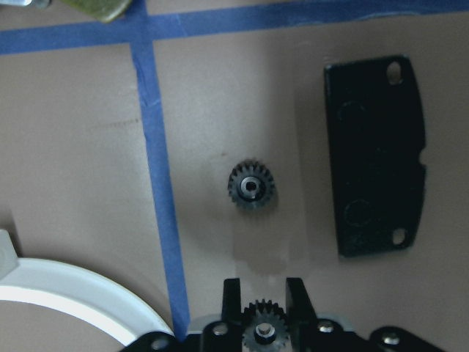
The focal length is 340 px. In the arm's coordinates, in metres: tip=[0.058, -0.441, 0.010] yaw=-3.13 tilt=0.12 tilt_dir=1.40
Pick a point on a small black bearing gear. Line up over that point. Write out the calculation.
Small black bearing gear: pixel (262, 328)
Spot straight below the gripper: (262, 299)
Error right in the picture ~ -0.001 m
Error up in the picture ~ -0.009 m
Picture right, in the arm's axes = (cos(yaw), sin(yaw)) = (cos(-3.13), sin(-3.13)) = (-1.000, -0.012)
Picture up, in the arm's axes = (-sin(yaw), cos(yaw)) = (0.012, -1.000)
Move = error right * picture right + error up * picture up = -0.001 * (-1.000, -0.012) + (-0.009) * (0.012, -1.000) = (0.001, 0.009) m
Goal = tip + move = (0.058, -0.441) + (0.001, 0.009) = (0.059, -0.432) m
Length of the move = sqrt(0.001**2 + 0.009**2) = 0.009 m
Lined up already (within 0.02 m)? 0.009 < 0.02, so yes
